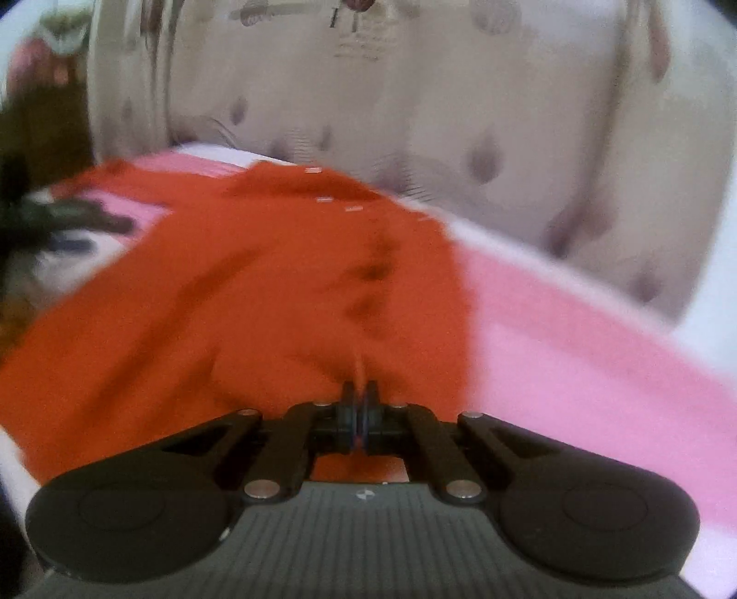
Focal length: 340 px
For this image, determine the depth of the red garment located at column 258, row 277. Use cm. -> The red garment located at column 258, row 277 sits about 30.3 cm away.
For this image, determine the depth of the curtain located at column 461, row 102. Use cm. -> The curtain located at column 461, row 102 sits about 41.7 cm away.
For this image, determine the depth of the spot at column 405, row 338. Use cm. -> The spot at column 405, row 338 sits about 24.4 cm away.
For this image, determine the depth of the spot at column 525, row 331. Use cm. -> The spot at column 525, row 331 sits about 30.7 cm away.
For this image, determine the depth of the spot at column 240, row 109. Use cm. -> The spot at column 240, row 109 sits about 60.8 cm away.
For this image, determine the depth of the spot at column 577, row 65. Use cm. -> The spot at column 577, row 65 sits about 29.9 cm away.
